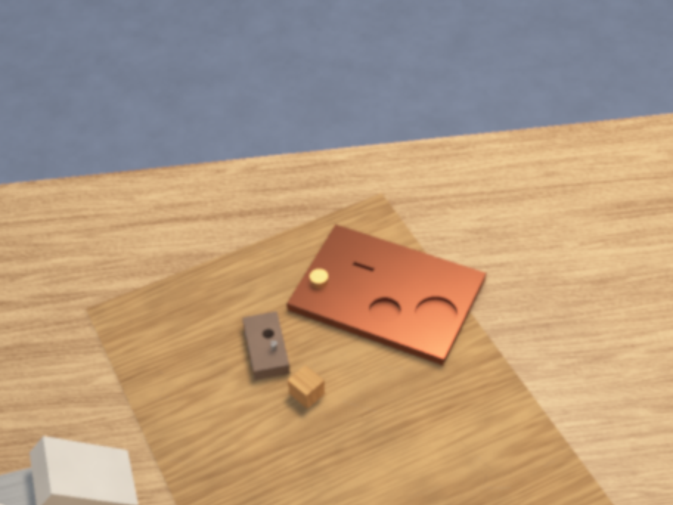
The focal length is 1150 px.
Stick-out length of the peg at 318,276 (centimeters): 0.8
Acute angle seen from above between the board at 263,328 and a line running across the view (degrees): 78
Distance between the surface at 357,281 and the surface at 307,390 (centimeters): 13.3
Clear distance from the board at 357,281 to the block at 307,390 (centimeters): 6.0
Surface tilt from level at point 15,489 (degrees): 0
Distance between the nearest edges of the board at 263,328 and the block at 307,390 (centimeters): 1.4
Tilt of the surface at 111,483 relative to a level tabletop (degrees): 40
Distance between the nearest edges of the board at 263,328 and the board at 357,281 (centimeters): 1.3
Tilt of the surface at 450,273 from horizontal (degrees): 0
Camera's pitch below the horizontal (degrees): 49
